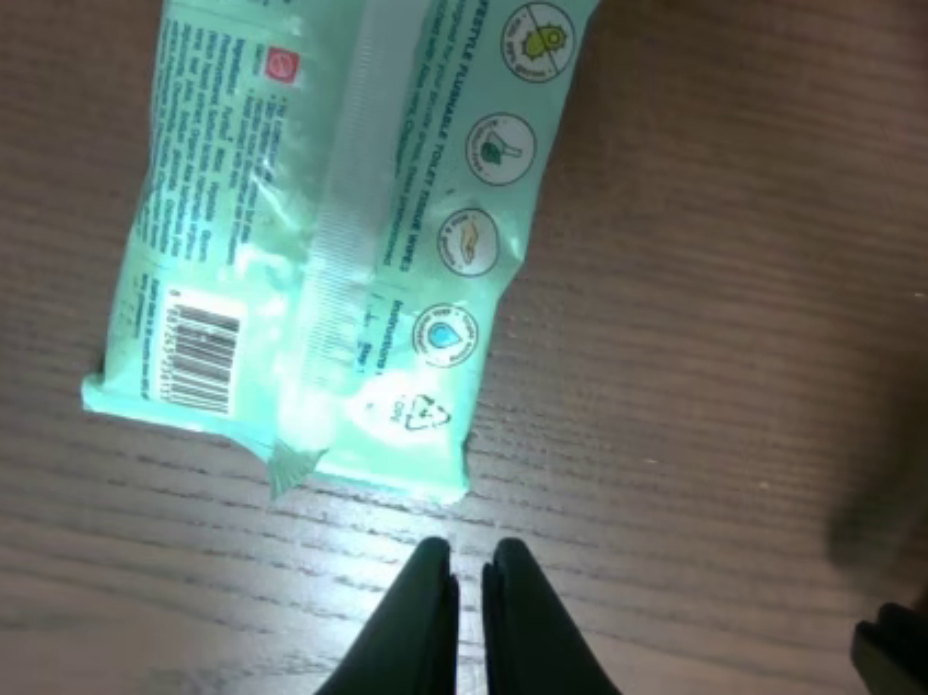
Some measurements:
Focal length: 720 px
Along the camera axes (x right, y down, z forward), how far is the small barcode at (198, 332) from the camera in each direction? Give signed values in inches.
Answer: -2.0, 0.0, 5.4
